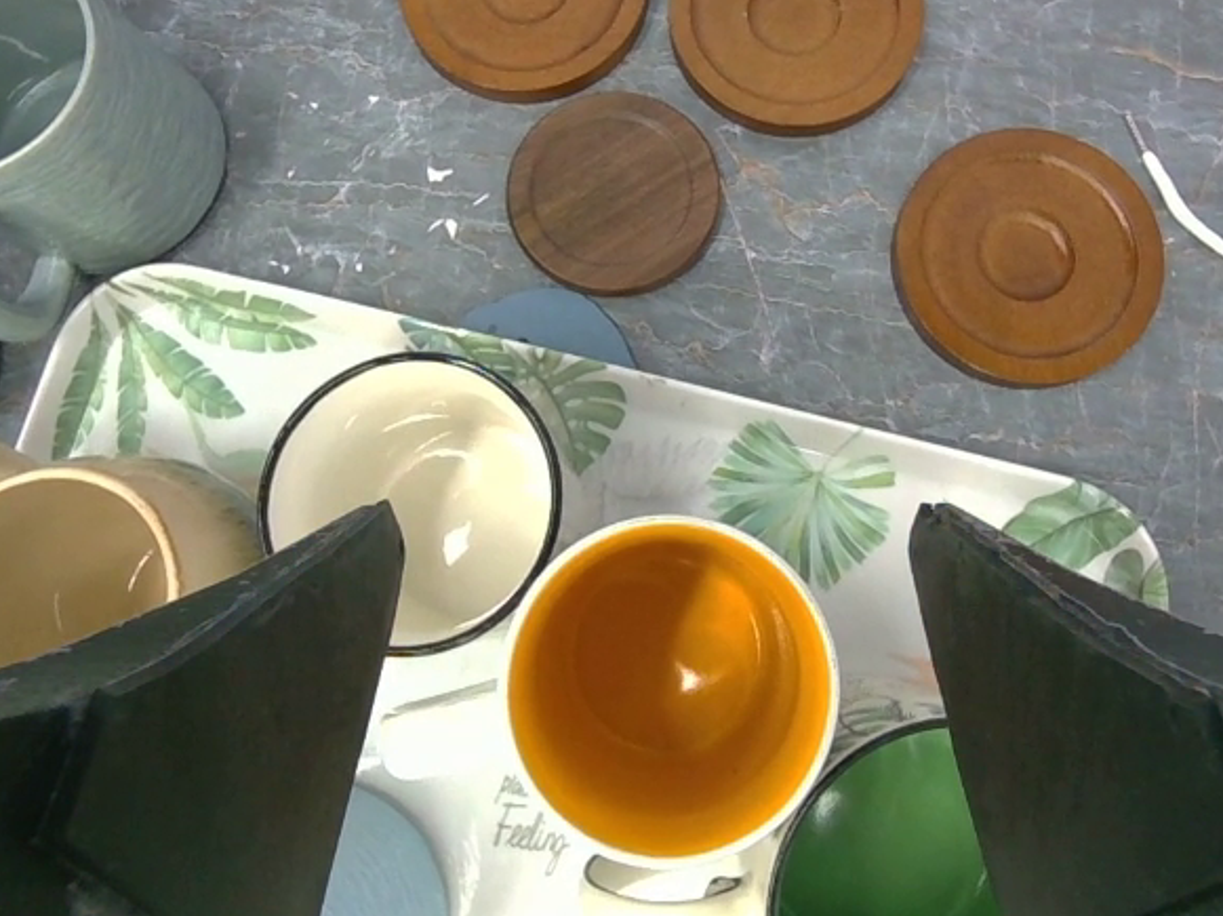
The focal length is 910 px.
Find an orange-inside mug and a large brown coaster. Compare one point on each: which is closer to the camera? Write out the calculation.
Orange-inside mug: at (664, 695), depth: about 33.9 cm
Large brown coaster: at (613, 180), depth: about 38.3 cm
Comparison: 33.9 < 38.3
Closer to the camera: orange-inside mug
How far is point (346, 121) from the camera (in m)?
0.396
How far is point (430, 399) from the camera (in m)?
0.286
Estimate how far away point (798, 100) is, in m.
0.384
